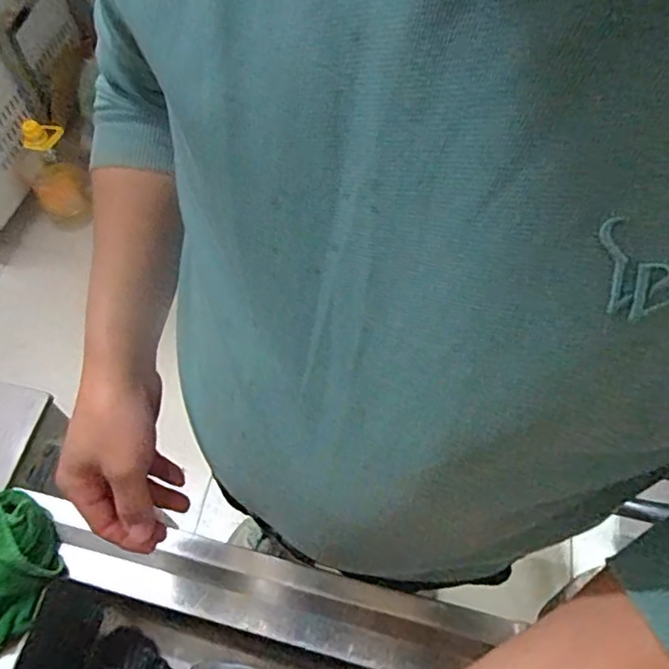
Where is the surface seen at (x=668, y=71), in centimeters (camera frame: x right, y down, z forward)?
(7.9, -6.3, 14.8)

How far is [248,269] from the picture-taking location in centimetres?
27.3

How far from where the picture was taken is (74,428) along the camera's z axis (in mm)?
390

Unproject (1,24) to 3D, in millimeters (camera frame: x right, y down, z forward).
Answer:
(-933, -871, 1516)

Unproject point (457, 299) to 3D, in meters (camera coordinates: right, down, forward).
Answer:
(0.042, -0.012, 0.210)

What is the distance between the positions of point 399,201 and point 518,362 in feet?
0.226

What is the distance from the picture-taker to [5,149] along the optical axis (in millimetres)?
1677

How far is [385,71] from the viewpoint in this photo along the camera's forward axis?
0.606 ft

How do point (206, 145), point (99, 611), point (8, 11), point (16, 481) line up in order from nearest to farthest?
point (206, 145), point (16, 481), point (99, 611), point (8, 11)

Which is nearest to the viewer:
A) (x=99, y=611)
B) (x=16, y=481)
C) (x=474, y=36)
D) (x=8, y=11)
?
(x=474, y=36)

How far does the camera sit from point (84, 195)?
184.8 cm

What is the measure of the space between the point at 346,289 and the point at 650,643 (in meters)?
0.216

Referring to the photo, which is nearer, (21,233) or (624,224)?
(624,224)

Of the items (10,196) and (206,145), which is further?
(10,196)

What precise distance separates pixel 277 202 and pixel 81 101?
1.873 m

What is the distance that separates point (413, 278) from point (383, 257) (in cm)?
1.4

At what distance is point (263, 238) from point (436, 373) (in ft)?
0.303

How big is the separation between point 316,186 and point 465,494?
0.526 feet

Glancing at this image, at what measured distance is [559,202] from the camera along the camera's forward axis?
0.172m

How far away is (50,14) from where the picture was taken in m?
1.716

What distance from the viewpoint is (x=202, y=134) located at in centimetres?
24.0

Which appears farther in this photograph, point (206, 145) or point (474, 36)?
point (206, 145)

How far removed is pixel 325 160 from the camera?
0.216 m
